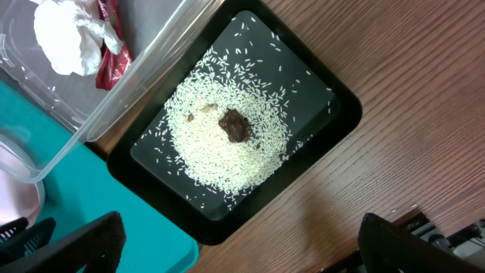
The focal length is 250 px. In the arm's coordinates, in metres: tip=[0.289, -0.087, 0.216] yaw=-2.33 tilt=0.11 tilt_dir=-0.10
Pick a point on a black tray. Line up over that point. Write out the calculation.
Black tray: pixel (208, 221)
Where the gripper would land: (253, 103)
Gap right in the picture ≈ -0.065 m
Gap up in the picture ≈ -0.179 m
Picture right, in the arm's axes = (cos(yaw), sin(yaw)) = (cos(-2.33), sin(-2.33)) = (-0.688, -0.725)
Picture up, in the arm's axes = (-sin(yaw), cos(yaw)) = (0.725, -0.688)
Move = gap right × picture right + gap up × picture up = -0.065 × (-0.688, -0.725) + (-0.179) × (0.725, -0.688) = (-0.085, 0.170) m
Goal = tip + move = (0.289, -0.087) + (-0.085, 0.170) = (0.204, 0.083) m
Distance to move = √((-0.085)² + 0.170²) = 0.190 m
Lined up to begin with (within 0.02 m)? 0.190 ≥ 0.02, so no
